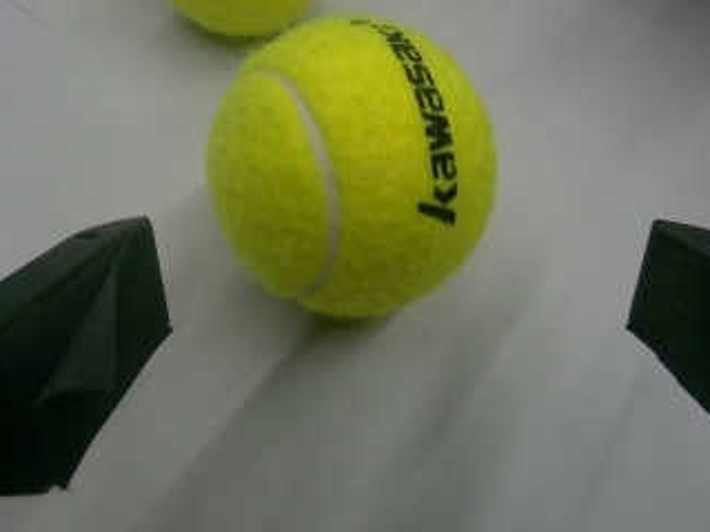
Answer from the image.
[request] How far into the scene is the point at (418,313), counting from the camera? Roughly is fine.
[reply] 14 cm
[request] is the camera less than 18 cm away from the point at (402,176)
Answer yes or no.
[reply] Yes
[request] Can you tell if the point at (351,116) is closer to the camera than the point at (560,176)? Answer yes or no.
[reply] Yes
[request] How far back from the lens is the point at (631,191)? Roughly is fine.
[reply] 17 cm
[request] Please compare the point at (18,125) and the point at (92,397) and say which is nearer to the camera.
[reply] The point at (92,397)
